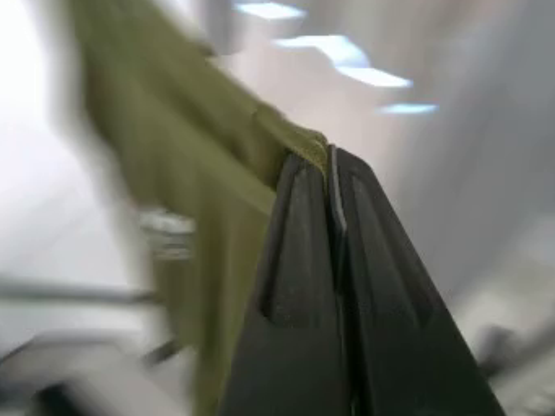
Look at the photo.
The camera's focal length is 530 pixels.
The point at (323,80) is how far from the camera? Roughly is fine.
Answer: approx. 157 centimeters
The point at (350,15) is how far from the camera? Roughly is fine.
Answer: approx. 153 centimeters
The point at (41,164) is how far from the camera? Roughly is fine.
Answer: approx. 129 centimeters
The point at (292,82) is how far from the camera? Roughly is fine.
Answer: approx. 155 centimeters
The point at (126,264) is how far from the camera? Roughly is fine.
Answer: approx. 118 centimeters
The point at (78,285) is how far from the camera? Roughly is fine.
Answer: approx. 114 centimeters
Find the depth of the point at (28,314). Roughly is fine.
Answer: approx. 109 centimeters
